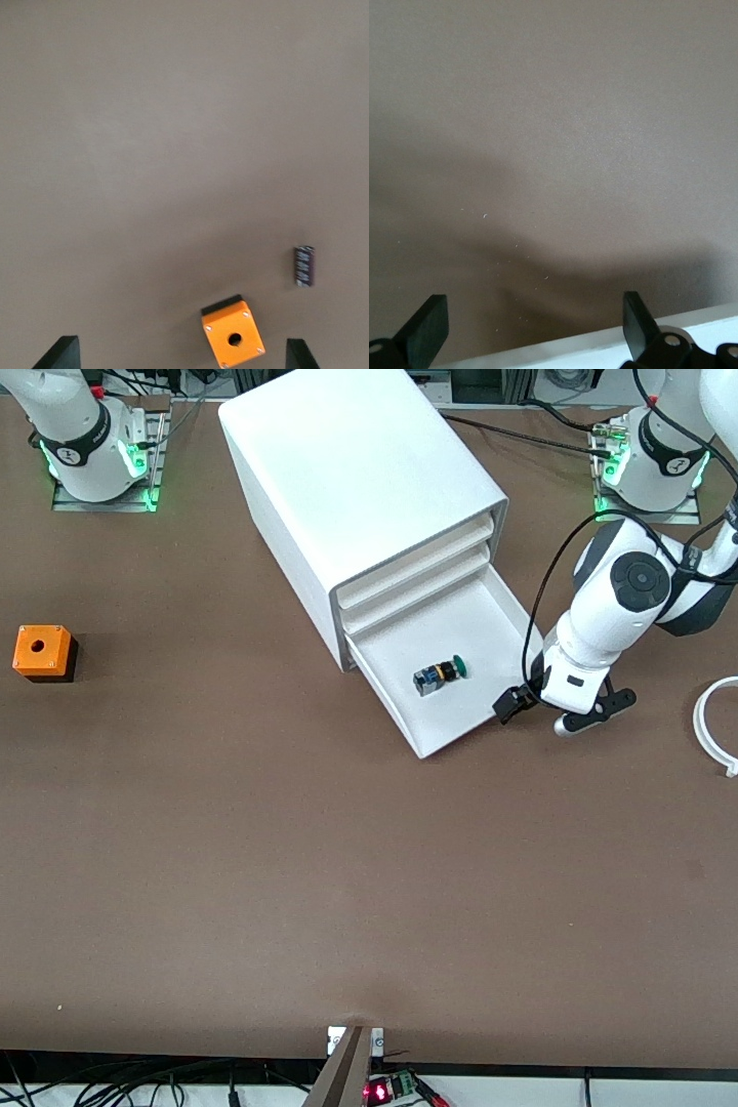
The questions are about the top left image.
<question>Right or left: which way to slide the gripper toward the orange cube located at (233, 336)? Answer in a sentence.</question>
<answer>In the photo, the orange cube located at (233, 336) is found to the right of the gripper.</answer>
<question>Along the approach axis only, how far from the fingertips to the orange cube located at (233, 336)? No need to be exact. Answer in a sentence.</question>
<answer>Looking down the gripper's axis, the fingertips are behind the orange cube located at (233, 336) by 0.36 metres.</answer>
